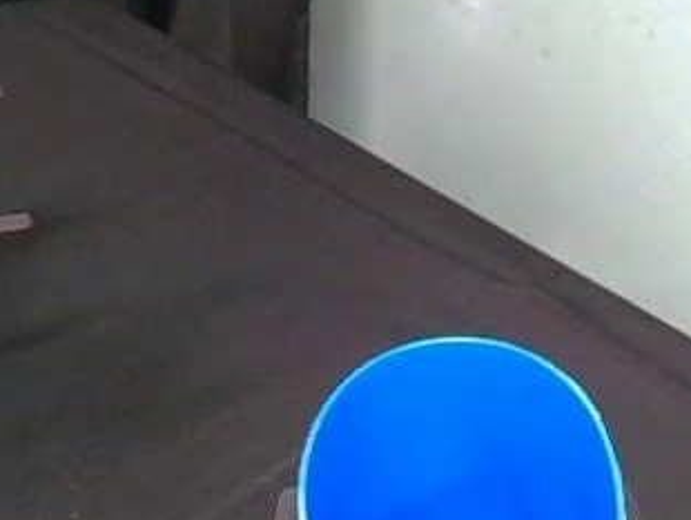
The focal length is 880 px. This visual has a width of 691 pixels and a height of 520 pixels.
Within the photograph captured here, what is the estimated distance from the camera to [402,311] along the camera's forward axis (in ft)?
1.613

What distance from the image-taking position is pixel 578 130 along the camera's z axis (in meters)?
0.805

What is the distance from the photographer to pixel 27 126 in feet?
2.122

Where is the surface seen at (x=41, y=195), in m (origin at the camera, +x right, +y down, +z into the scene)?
(-0.196, -0.042, 0.578)

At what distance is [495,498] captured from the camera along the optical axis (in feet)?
0.617

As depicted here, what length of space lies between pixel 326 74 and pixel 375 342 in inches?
25.93

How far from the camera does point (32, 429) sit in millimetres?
420

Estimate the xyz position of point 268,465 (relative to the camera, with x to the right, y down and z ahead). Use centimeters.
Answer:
(-3.5, 9.4, 40.6)

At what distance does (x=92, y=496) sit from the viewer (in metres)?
0.390

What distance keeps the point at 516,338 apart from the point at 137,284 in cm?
21.5

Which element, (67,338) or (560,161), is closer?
(67,338)

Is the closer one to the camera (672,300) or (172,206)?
(172,206)

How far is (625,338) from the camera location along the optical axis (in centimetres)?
47.4

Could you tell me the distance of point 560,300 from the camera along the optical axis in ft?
1.636

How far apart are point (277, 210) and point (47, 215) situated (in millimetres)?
143

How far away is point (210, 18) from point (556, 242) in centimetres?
43.1

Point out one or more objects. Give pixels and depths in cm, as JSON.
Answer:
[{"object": "blue cup", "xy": [458, 516], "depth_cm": 19.5}]

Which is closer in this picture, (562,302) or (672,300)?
(562,302)
